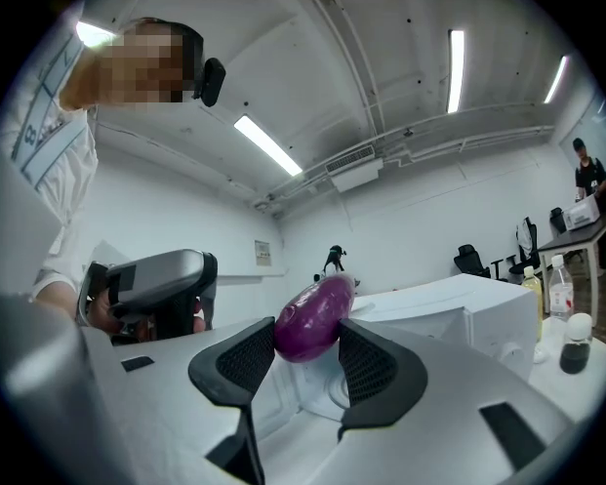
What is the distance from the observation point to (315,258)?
3.17 meters

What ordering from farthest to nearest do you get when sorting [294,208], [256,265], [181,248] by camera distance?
1. [294,208]
2. [256,265]
3. [181,248]

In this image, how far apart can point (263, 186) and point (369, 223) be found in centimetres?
230.8

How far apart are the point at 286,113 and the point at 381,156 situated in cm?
172.2

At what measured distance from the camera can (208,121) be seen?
149.5cm

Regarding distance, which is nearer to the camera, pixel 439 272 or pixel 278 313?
pixel 439 272

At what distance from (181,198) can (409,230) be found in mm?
3872

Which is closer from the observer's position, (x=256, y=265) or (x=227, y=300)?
(x=227, y=300)

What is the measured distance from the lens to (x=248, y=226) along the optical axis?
9.619 feet

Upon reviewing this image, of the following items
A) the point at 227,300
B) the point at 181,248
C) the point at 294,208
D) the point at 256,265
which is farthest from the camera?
the point at 294,208

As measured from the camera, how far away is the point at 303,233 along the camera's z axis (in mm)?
3412

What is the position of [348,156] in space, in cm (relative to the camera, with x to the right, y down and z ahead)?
(75.5, -143.3, 219.9)

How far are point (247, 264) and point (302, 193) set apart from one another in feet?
7.10

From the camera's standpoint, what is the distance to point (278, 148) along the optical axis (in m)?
1.74

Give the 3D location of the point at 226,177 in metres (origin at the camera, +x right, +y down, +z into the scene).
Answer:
(-1.271, -1.095, 2.207)

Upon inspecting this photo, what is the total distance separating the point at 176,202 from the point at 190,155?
72.4 cm

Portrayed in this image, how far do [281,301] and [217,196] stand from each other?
2.52 meters

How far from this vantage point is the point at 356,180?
2.62m

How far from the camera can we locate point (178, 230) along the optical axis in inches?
68.78

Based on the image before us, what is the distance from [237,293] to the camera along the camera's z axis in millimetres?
2365

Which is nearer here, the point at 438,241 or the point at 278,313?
the point at 438,241

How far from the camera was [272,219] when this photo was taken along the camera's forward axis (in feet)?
12.08

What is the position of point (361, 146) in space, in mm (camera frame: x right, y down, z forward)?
(983, -1629, 2155)
